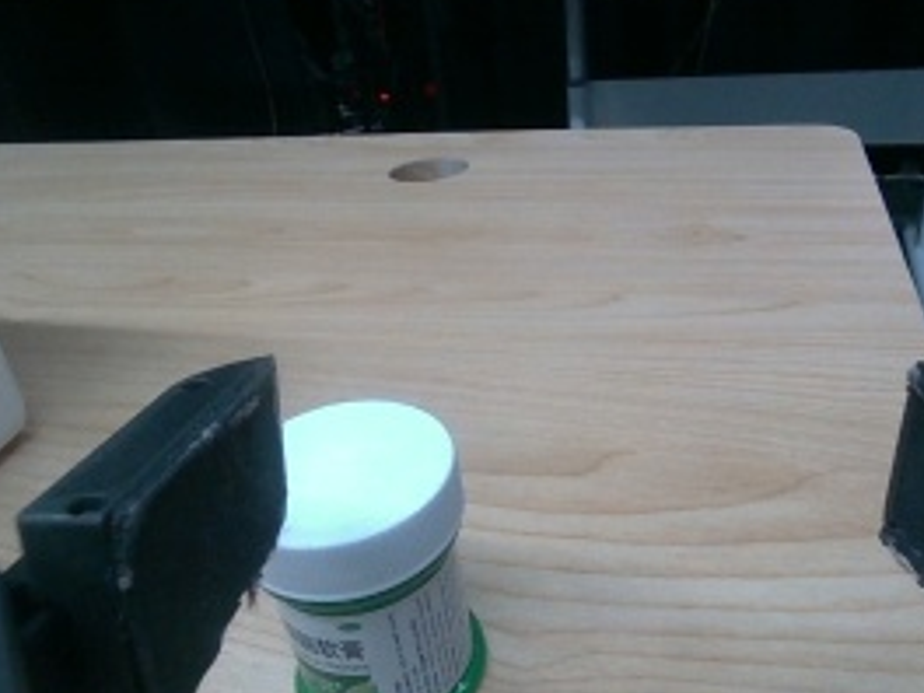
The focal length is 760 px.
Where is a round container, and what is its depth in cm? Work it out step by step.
Pixel: (365, 586)
Edges: (268, 590), (455, 563)
Span in the image = sqrt((455 - 268)**2 + (590 - 563)**2) = 189 px
True span ~ 3.2 cm
Depth = focal length * true span / span in the image = 760 * 3.2 / 189 = 12.9 cm
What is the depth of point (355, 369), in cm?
26.8
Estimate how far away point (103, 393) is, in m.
0.27
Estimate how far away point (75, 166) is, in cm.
55.5
